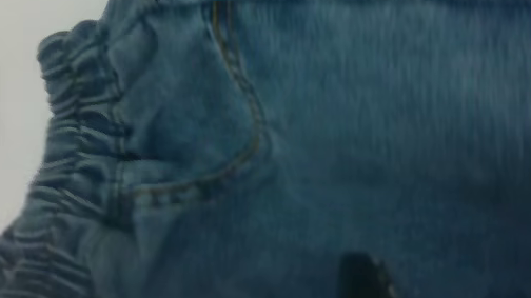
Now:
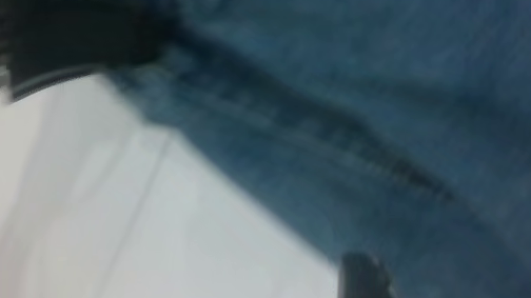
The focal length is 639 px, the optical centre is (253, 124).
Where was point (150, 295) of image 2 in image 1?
out of view
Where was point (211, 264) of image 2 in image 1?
out of view
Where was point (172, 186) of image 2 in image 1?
out of view
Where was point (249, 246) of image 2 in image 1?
out of view
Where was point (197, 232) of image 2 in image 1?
out of view
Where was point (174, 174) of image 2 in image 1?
out of view
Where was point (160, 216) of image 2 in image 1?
out of view
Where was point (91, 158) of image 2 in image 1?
out of view
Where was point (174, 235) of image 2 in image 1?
out of view
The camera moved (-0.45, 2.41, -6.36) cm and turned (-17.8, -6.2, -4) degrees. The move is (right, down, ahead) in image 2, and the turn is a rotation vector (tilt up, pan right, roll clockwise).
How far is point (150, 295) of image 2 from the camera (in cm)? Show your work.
Match in image 1: out of view, so can't triangulate
Estimated depth ≈ 36.3 cm
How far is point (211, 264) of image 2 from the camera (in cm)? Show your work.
Match in image 1: out of view, so can't triangulate
Estimated depth ≈ 33.7 cm
